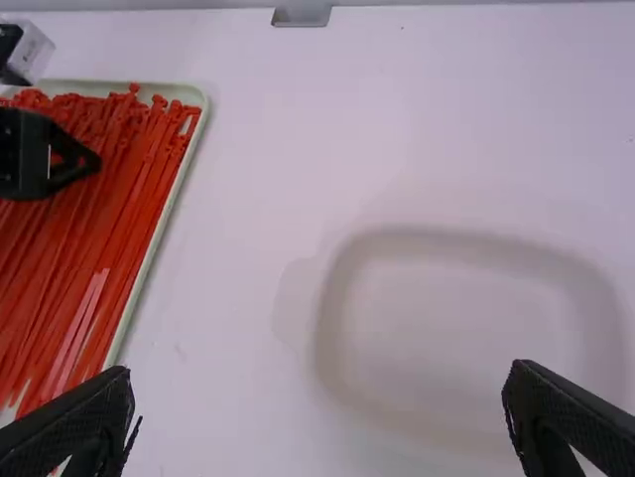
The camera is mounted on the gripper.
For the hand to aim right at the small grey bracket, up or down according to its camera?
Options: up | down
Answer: up
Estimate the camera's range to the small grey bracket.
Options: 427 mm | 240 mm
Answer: 427 mm
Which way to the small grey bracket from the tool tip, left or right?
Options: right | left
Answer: left
